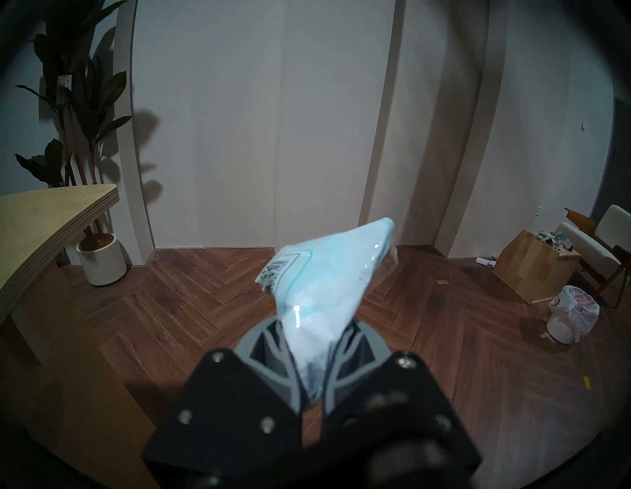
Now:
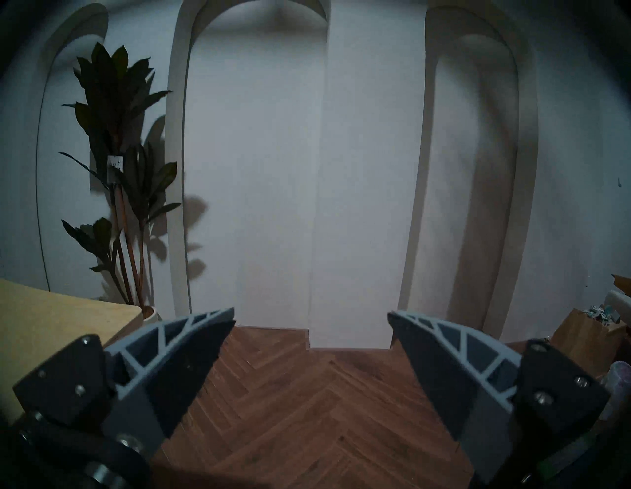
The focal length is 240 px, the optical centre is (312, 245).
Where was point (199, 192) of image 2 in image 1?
[149, 105]
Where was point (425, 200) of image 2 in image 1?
[389, 117]
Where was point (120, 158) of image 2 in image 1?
[70, 76]
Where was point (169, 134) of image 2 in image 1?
[119, 45]
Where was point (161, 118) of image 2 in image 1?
[111, 30]
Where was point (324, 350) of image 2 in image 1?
hidden
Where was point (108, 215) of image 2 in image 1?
[57, 138]
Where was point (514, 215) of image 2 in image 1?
[472, 139]
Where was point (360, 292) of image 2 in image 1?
[324, 208]
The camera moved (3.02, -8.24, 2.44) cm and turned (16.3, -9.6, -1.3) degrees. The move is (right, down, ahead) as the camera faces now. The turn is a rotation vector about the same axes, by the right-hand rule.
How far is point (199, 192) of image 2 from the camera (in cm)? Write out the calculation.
In image 1: (149, 105)
Lens distortion: too large to triangulate
Estimated depth: about 137.1 cm
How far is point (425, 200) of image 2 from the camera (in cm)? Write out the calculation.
In image 1: (389, 117)
Lens distortion: small
Without the rotation = (389, 117) rotated by (-16.3, 9.6, 1.3) degrees = (428, 192)
Shift in y = 192 - 200 = -8 px, too small to triangulate
Estimated depth: about 142.1 cm
